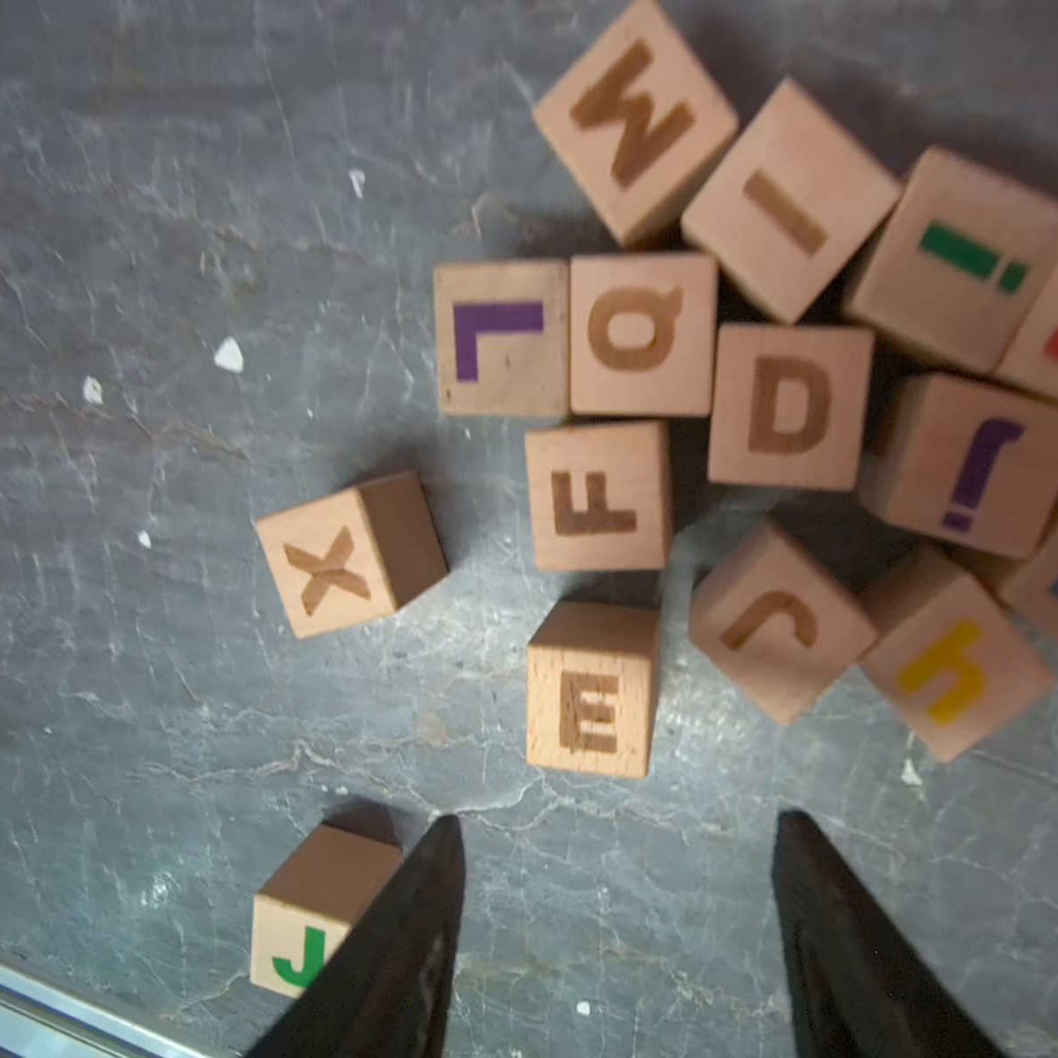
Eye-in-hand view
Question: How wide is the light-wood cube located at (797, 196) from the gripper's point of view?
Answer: 1.2 inches.

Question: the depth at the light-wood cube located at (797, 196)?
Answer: 4.5 inches.

